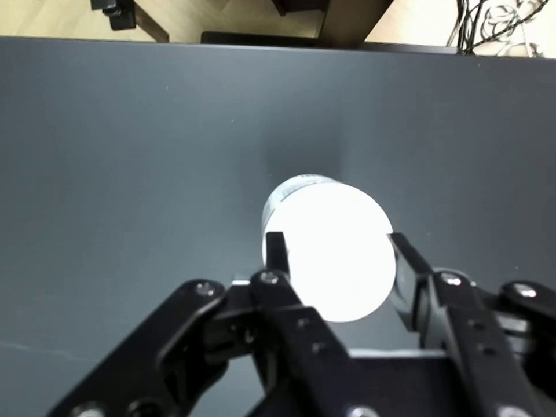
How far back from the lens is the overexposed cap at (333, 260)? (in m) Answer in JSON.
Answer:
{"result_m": 0.174}
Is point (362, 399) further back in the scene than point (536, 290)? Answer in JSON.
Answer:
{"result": false}
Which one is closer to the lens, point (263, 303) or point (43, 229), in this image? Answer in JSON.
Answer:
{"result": "point (263, 303)"}
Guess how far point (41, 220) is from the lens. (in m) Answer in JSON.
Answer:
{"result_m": 0.321}
